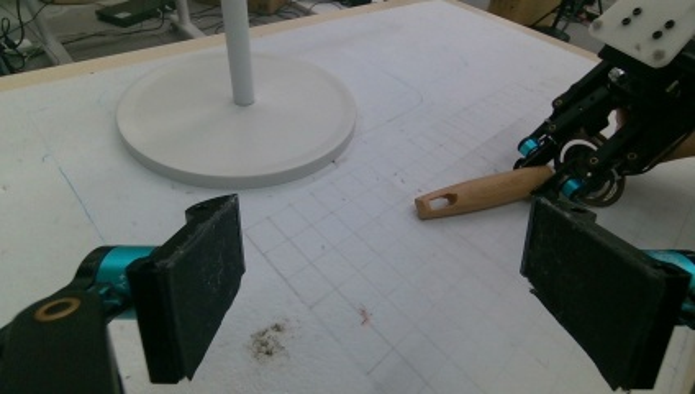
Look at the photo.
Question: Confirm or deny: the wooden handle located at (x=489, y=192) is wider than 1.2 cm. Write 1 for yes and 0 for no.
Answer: 1

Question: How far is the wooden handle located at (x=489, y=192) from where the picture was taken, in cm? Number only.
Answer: 27.3

